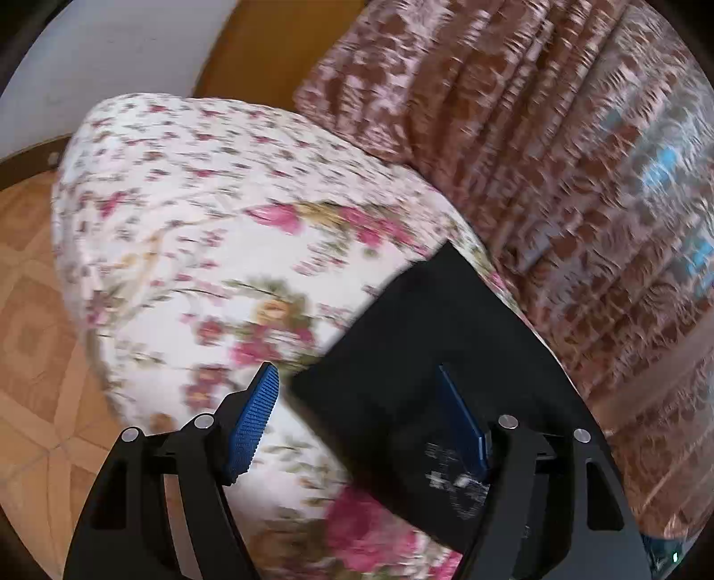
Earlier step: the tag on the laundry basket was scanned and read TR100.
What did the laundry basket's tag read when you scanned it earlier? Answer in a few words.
It read TR100.
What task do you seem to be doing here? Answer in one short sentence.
I seem to be folding or handling a dark piece of clothing on a flower-patterned cloth surface.
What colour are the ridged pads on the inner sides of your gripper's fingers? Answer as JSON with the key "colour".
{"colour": "blue"}
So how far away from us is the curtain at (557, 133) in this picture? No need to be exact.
About 33 cm.
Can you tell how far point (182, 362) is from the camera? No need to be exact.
About 12 cm.
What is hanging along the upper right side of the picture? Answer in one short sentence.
It is a shiny curtain with a leafy pattern.
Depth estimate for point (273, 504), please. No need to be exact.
About 10 cm.
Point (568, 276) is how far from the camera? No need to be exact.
About 44 cm.
